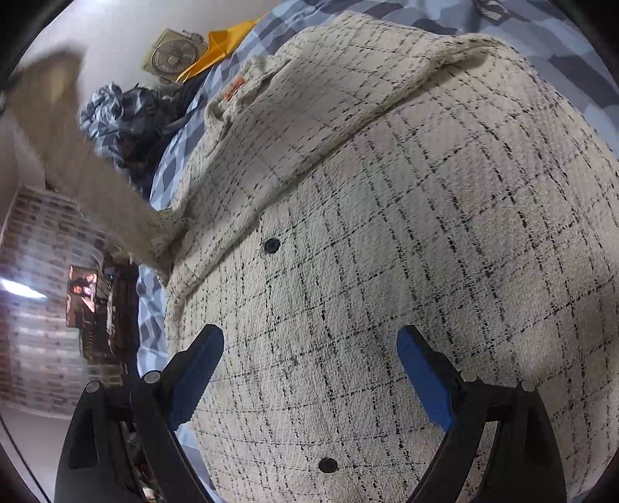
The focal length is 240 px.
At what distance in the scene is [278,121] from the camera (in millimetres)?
221

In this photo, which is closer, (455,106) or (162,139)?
(455,106)

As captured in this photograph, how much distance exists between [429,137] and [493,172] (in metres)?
0.048

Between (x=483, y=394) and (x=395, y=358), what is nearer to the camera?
(x=483, y=394)

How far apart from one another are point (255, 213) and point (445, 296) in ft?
0.569

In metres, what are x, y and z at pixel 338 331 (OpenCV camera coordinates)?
(0.018, 0.042, 0.146)

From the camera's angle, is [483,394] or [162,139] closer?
[483,394]

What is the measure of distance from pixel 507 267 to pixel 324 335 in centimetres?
11.7

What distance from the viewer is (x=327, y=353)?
14.8 centimetres

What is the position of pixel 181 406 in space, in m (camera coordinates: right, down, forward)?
(-0.046, 0.051, 0.065)

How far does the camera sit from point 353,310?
14.2cm

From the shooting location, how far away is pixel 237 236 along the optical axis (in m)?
0.230

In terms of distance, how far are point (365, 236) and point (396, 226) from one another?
0.071 feet

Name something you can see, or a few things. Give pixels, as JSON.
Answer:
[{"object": "checked bed", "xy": [166, 181]}]

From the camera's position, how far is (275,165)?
207 mm

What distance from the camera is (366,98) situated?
0.156 meters

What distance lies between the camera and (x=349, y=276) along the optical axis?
148 millimetres

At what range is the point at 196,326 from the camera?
26.3 cm
